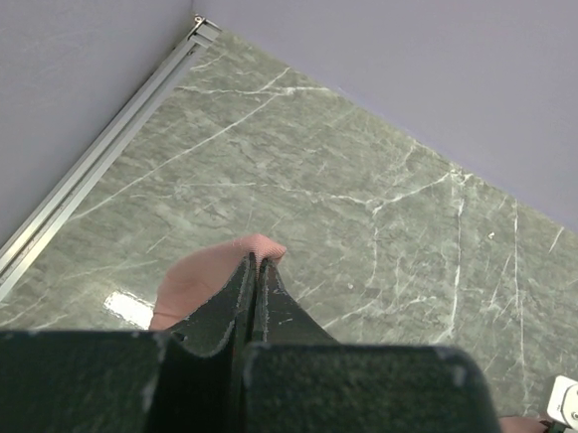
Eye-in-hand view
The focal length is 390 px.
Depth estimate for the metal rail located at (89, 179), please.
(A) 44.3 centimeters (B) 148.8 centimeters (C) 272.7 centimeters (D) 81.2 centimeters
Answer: (A)
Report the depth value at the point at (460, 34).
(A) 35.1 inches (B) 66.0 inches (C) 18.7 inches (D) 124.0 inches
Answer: (C)
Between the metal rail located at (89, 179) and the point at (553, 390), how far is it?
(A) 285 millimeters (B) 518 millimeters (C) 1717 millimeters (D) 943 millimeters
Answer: (B)
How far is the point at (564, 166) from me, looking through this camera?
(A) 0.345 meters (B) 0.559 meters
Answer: (B)
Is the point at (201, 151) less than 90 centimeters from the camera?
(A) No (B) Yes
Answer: (B)
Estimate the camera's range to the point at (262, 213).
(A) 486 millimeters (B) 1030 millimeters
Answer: (A)
